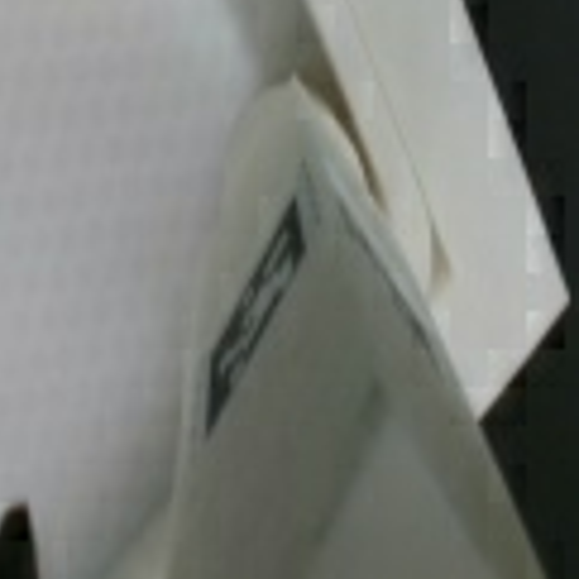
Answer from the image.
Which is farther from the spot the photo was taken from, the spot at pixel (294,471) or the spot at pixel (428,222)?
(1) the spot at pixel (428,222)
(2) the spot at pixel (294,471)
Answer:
1
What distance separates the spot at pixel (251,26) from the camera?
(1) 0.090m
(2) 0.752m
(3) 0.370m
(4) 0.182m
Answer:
4
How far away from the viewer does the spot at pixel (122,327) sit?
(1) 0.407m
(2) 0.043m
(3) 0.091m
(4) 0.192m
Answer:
4
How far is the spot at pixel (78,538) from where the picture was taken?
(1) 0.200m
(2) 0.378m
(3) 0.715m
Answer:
1
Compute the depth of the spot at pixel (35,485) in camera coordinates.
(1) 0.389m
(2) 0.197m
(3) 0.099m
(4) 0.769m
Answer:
2
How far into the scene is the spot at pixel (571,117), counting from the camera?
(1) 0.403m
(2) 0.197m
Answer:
2
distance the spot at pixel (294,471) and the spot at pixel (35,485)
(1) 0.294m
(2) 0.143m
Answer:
2
